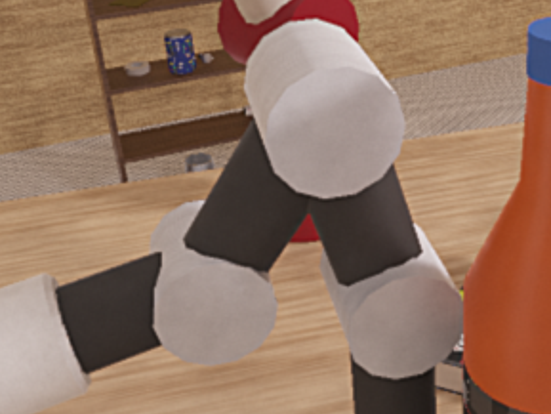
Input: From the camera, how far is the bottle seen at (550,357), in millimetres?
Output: Maybe 333 mm.
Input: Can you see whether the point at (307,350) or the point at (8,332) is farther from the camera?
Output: The point at (307,350).
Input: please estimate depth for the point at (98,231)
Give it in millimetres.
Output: About 816 mm from the camera.
